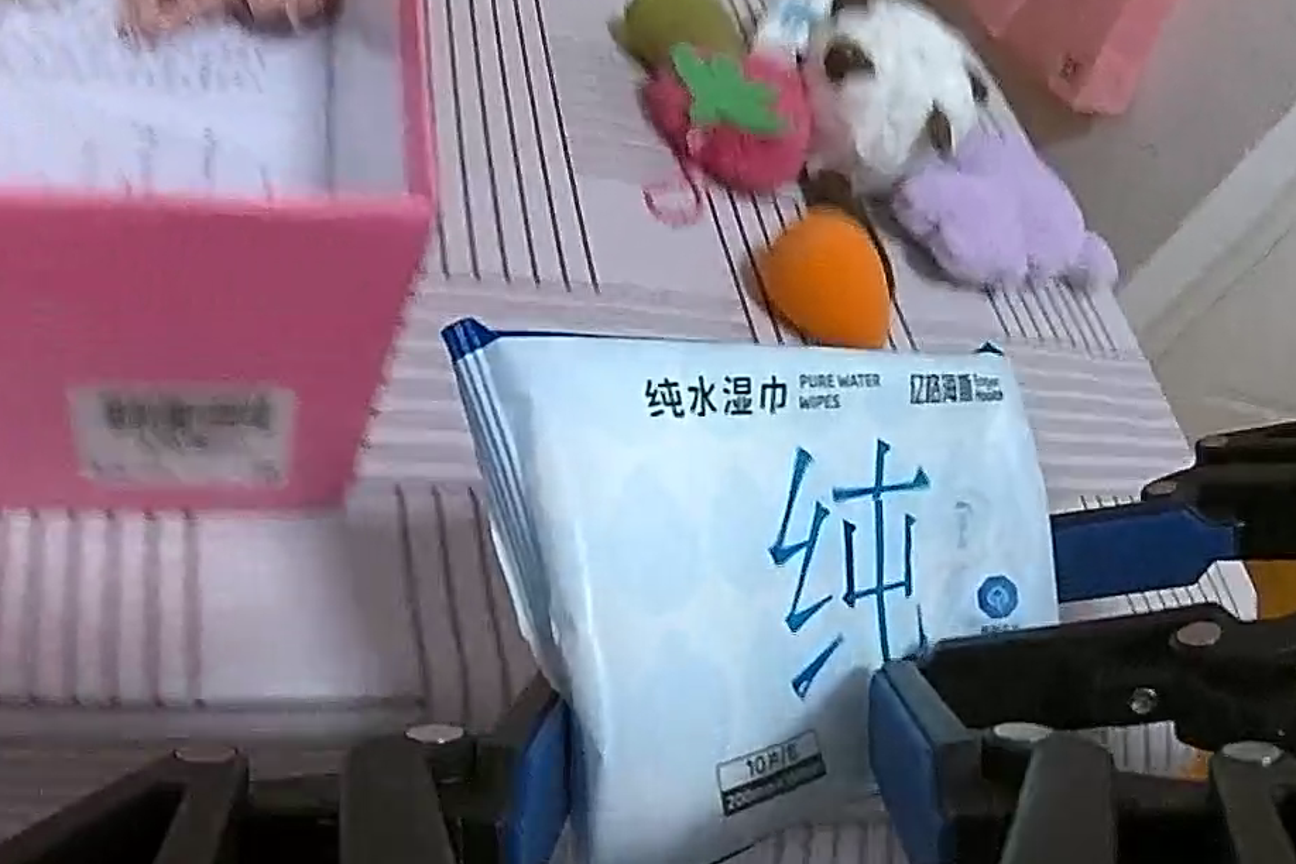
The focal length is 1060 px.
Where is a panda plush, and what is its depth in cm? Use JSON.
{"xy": [901, 86], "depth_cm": 38.8}
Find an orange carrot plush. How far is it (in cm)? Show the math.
Location: (823, 270)
Opposite edges: (783, 231), (887, 336)
Span in the image = √((887 − 783)² + (336 − 231)²) = 148 px
True span ≈ 5.2 cm
Distance = focal length × true span / span in the image = 1060 × 5.2 / 148 = 37.2 cm
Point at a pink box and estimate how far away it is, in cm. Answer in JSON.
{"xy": [4, 333], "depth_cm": 16.9}
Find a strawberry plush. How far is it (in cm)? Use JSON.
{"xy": [724, 115], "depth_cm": 38.2}
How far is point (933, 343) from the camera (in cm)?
40.4
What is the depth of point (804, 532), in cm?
16.0
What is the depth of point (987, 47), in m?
1.21
